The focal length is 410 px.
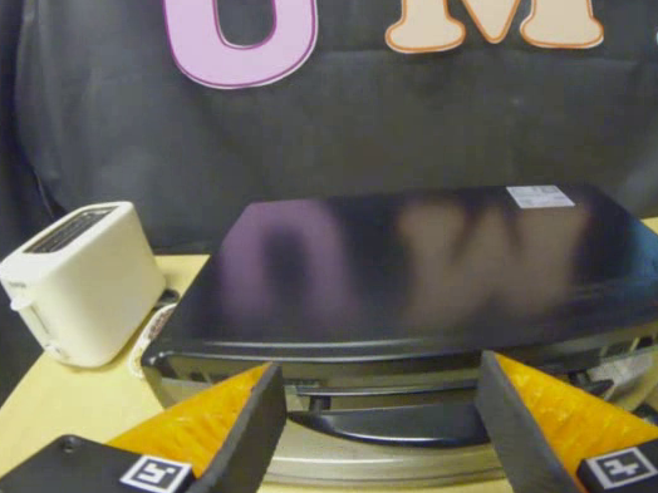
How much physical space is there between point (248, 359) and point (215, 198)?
0.560 meters

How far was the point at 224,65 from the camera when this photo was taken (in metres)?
0.574

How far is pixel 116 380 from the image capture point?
0.417 metres

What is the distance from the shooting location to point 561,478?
66mm

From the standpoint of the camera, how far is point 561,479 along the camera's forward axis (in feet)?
0.215

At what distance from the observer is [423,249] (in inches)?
9.97

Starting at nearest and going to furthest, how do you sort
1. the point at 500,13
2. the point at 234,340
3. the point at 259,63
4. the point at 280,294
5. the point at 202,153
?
the point at 234,340, the point at 280,294, the point at 500,13, the point at 259,63, the point at 202,153

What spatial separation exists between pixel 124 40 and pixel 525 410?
30.25 inches

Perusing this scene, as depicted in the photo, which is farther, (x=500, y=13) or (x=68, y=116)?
(x=68, y=116)

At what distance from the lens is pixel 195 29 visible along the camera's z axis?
54.6cm

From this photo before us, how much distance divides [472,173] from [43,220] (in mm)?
844

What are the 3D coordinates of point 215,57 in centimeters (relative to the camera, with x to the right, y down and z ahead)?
(-19.1, -33.3, 56.8)

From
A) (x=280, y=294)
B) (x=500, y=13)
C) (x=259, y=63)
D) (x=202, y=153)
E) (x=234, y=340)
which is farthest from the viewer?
(x=202, y=153)

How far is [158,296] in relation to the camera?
1.838 ft

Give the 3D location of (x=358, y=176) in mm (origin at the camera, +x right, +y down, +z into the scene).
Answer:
(46, -128, 646)

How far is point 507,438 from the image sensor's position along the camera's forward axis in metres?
0.105

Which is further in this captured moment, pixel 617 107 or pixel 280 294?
pixel 617 107

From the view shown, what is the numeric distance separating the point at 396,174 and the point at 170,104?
1.320 feet

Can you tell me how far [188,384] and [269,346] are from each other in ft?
0.179

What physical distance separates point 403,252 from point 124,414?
0.357m

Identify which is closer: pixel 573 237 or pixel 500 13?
pixel 573 237

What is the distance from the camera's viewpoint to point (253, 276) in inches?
9.72

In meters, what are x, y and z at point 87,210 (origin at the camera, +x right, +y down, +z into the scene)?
(-0.358, -0.051, 0.528)
